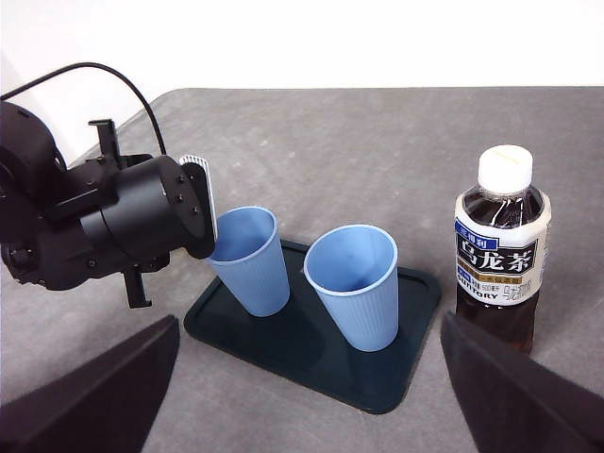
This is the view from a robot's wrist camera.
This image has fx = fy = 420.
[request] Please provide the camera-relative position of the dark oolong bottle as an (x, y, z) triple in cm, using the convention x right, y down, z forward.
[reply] [12.3, -0.7, 27.1]
